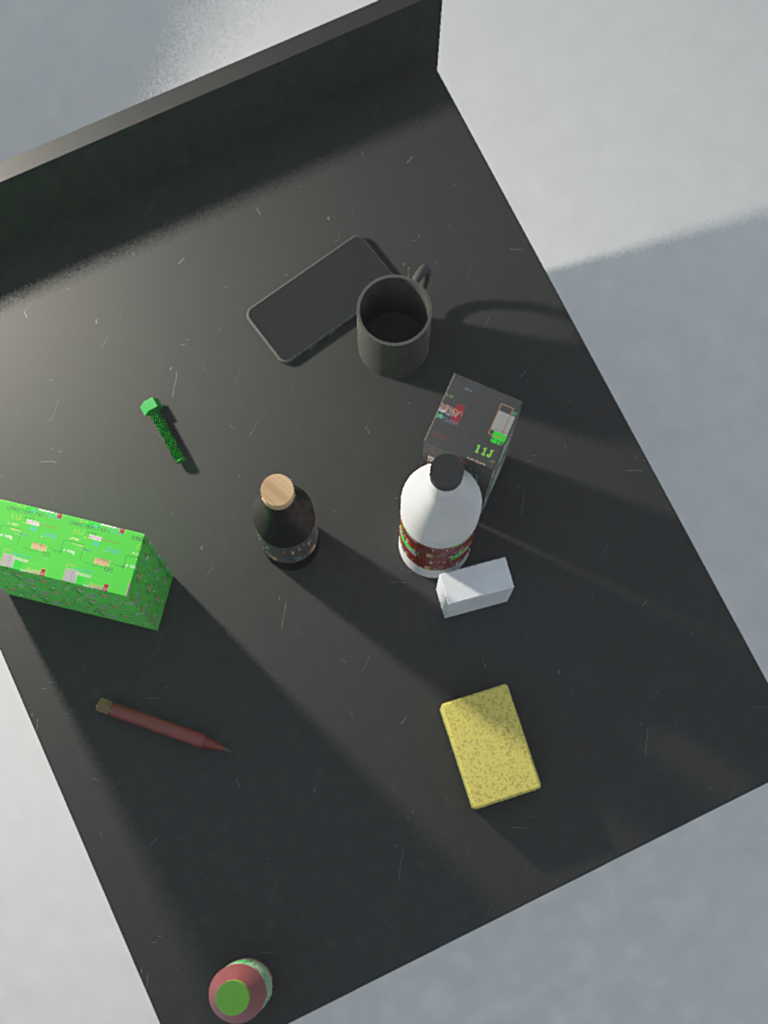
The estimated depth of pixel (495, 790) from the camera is 1.52 metres.
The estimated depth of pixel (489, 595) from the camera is 1.53 metres.
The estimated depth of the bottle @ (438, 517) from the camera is 1.40 metres.
